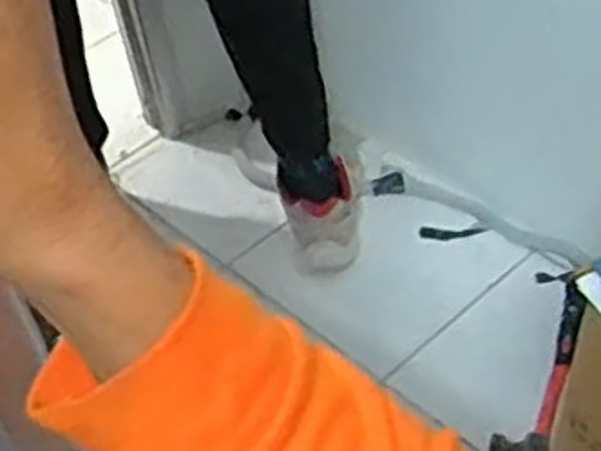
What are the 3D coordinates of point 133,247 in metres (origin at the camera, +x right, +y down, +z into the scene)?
(-0.049, 0.007, 0.303)

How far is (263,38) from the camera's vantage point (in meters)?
1.236

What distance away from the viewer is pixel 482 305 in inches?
49.16

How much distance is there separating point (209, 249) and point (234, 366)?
3.643ft

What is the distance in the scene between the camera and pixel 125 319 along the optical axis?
308mm

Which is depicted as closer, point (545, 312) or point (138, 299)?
point (138, 299)

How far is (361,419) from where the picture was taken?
0.360 metres

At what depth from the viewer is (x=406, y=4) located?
54.62 inches

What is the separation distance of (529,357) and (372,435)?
87.4cm

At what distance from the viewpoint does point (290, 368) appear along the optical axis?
0.343m

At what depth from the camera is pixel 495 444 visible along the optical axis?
111.8cm

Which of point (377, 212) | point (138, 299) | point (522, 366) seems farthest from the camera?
point (377, 212)

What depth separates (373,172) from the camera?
143.4 centimetres

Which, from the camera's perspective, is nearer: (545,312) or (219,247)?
(545,312)

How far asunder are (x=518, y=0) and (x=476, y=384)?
0.472m

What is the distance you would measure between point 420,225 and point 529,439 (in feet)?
1.300

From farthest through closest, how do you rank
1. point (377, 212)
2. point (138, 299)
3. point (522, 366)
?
point (377, 212) → point (522, 366) → point (138, 299)

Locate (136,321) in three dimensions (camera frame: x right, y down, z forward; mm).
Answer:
(-50, 29, 309)

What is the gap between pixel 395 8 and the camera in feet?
4.614

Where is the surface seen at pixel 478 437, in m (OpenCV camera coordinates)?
(0.207, 0.246, 1.150)

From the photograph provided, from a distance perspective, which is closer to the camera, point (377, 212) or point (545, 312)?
point (545, 312)

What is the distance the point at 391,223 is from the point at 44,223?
1.150 m

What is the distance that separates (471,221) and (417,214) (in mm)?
81
